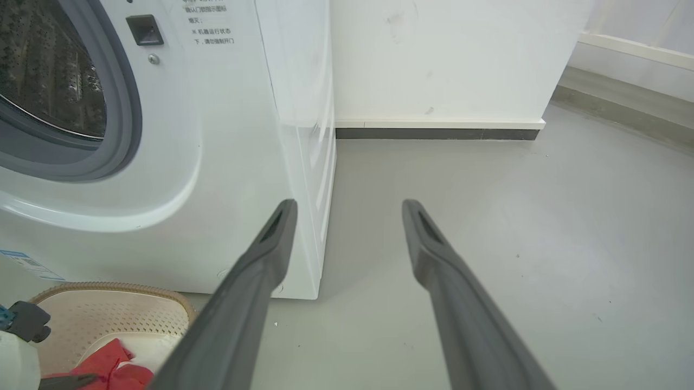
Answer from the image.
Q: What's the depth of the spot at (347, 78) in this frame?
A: 0.811 meters
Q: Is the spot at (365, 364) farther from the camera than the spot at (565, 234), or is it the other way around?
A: The spot at (565, 234)
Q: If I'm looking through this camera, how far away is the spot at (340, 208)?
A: 0.716 meters
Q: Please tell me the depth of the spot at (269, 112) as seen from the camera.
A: 0.235 meters
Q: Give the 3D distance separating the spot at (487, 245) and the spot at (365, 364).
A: 0.382 meters
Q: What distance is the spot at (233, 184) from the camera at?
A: 0.299 meters
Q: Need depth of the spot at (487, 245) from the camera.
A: 0.618 meters
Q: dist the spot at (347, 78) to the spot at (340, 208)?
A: 0.400 meters
